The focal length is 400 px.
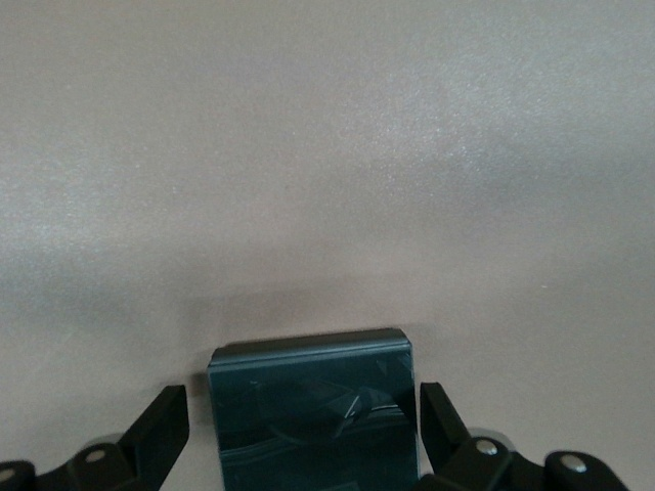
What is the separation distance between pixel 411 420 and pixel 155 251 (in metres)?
0.108

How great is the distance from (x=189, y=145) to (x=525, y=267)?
0.433 ft

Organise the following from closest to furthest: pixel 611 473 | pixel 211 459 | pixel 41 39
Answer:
pixel 611 473 < pixel 41 39 < pixel 211 459

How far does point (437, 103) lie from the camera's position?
0.466 feet

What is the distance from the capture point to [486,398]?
0.156m

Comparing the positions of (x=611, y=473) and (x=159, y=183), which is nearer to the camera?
(x=611, y=473)

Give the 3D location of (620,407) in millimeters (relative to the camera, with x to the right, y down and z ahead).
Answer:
(119, 66, 161)

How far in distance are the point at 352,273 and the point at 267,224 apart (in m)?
0.036

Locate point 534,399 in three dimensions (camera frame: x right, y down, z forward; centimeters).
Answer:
(8.2, 6.1, 15.8)

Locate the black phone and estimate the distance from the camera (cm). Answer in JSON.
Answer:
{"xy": [312, 404], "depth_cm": 13.3}

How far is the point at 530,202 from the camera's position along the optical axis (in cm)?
14.9

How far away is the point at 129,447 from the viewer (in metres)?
0.113

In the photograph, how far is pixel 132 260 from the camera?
14.0 centimetres

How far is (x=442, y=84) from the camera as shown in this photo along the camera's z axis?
0.141m

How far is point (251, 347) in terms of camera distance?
0.142m

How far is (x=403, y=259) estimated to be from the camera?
0.147m

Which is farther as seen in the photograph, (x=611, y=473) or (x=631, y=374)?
(x=631, y=374)

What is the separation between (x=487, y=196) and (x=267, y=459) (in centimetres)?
12.2
